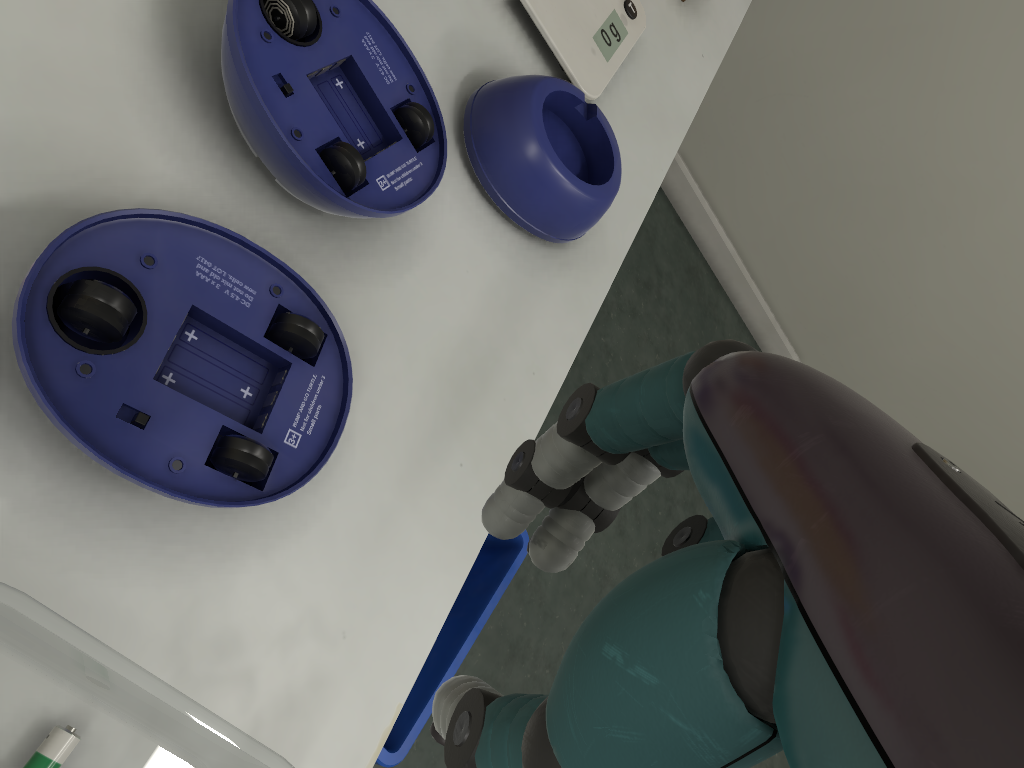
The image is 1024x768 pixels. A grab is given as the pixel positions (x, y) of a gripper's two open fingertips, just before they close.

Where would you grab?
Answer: [[322, 179], [365, 154]]

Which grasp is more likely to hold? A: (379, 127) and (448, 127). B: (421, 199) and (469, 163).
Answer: A

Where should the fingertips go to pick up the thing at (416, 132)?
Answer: [[388, 129], [438, 119]]

